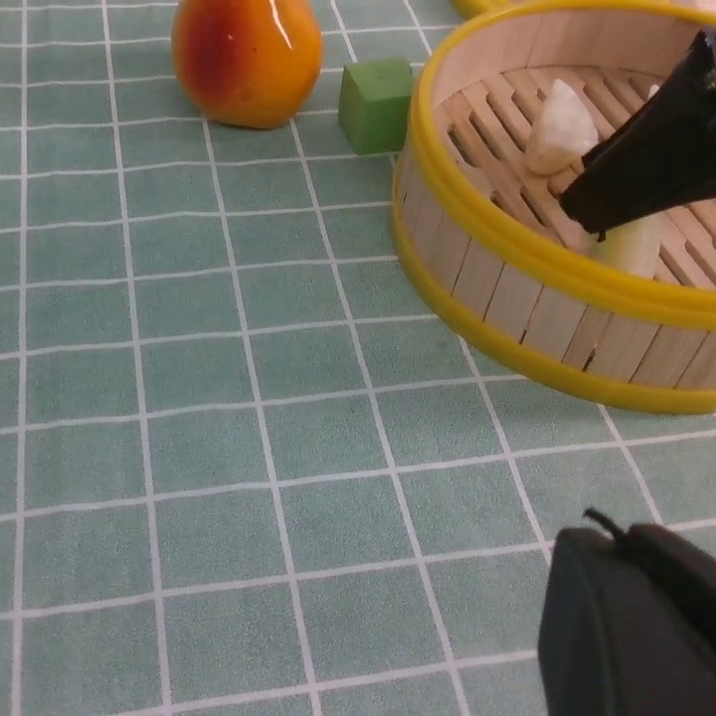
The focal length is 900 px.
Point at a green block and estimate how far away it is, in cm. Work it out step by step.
Position in the image: (377, 91)
Edge pixels: (376, 60), (376, 153)
Span in the image = 153 - 60 = 93 px
Actual span ≈ 4.8 cm
Distance from the camera = focal length × actual span / span in the image = 900 × 4.8 / 93 = 46.5 cm
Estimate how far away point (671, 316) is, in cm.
34.4
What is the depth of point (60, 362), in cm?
39.0
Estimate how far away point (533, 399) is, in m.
0.389
